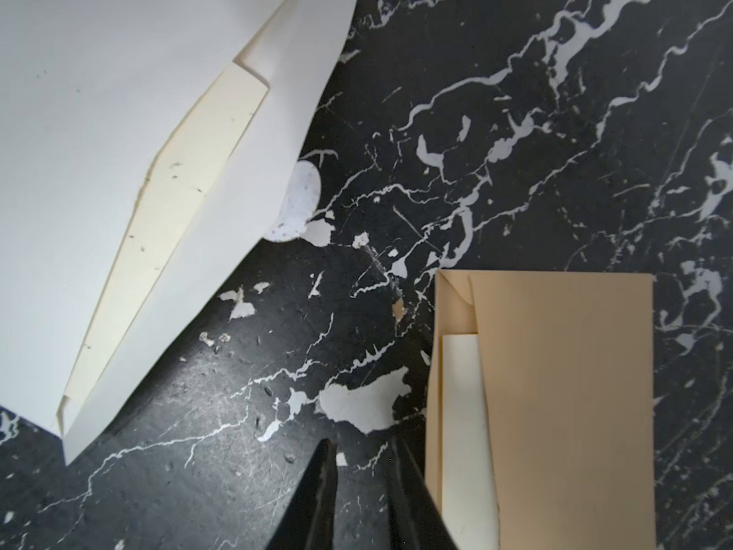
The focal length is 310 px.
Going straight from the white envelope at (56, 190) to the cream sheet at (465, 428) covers 18.5 cm.
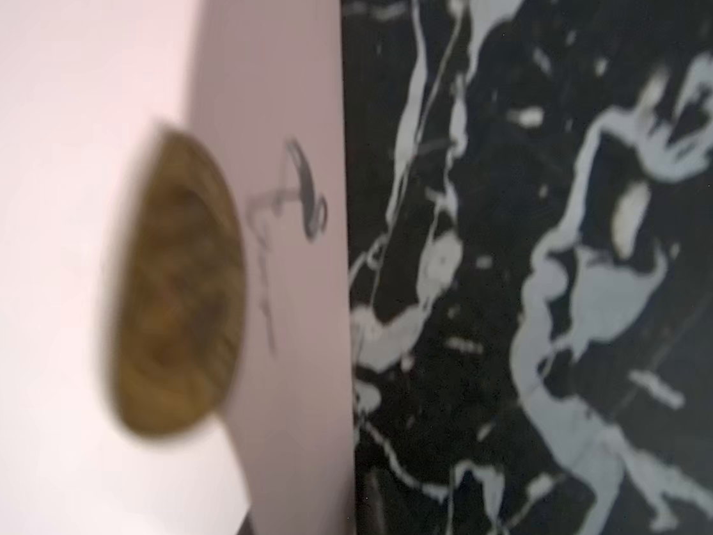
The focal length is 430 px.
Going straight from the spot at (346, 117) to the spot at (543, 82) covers 3.8 cm.
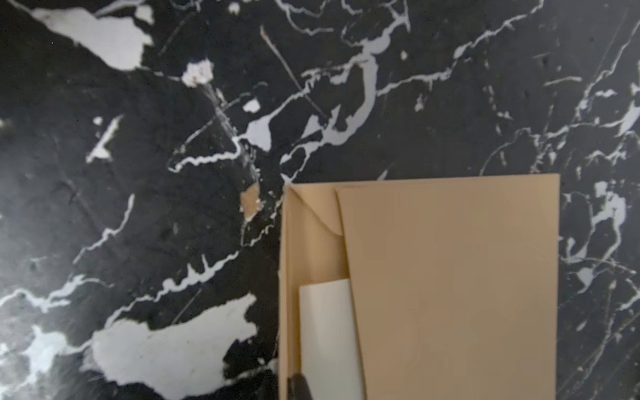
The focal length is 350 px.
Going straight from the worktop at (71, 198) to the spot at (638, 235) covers 22.7 cm.
